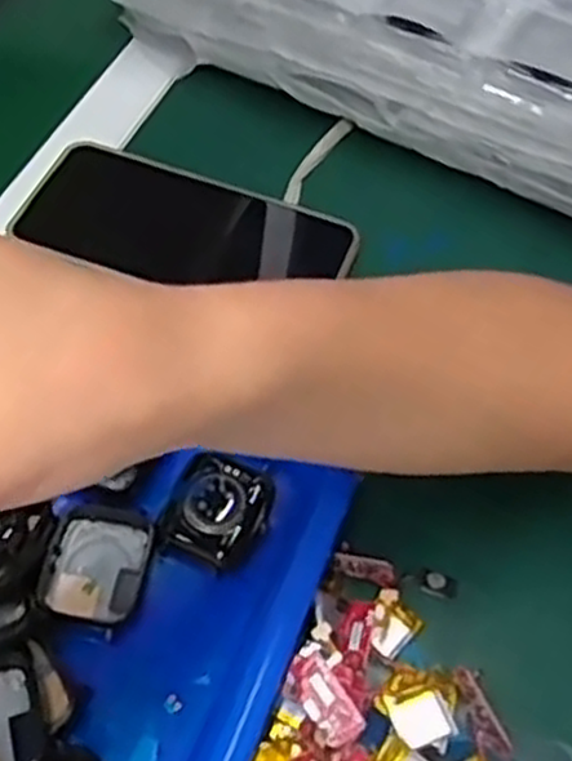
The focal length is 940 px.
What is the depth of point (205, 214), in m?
0.457
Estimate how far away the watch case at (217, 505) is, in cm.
35.1
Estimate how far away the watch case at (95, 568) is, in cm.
34.3
